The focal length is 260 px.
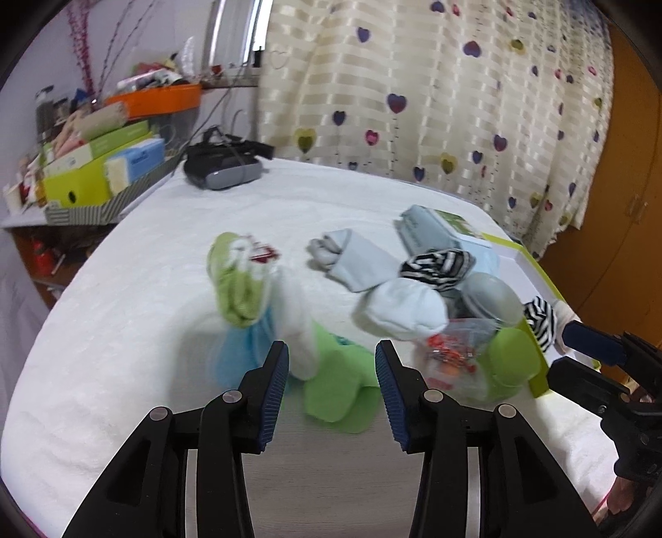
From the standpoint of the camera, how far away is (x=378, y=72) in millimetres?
532

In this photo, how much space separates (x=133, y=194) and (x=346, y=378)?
1.539ft

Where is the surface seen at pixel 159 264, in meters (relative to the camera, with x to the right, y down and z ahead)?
(-0.191, -0.018, 0.238)

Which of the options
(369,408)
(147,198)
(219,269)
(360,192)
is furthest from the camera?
(360,192)

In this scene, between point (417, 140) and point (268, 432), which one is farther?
point (417, 140)

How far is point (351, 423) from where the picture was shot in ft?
0.513

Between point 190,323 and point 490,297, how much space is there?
0.269m

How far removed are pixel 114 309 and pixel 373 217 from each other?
1.231 feet

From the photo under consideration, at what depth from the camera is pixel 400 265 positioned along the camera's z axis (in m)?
0.257

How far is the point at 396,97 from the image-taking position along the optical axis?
593 mm

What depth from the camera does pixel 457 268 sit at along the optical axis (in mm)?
218

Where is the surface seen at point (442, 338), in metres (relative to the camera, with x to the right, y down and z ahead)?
(0.094, 0.048, 0.197)

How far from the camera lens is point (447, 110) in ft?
1.943

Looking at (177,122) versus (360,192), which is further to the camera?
(177,122)

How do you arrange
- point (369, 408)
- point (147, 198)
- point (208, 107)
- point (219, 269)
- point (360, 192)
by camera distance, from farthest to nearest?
point (208, 107), point (360, 192), point (147, 198), point (369, 408), point (219, 269)

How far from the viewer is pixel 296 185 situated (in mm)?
445

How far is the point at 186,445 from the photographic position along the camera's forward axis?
0.203 feet

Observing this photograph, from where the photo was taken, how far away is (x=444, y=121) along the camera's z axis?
0.619 m

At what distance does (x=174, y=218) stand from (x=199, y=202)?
0.055 metres

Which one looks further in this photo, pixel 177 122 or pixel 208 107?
pixel 208 107

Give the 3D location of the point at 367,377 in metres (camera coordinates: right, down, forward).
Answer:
(0.026, 0.069, 0.172)

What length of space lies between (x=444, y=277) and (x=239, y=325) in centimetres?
17.6

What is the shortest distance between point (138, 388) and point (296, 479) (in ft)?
0.431
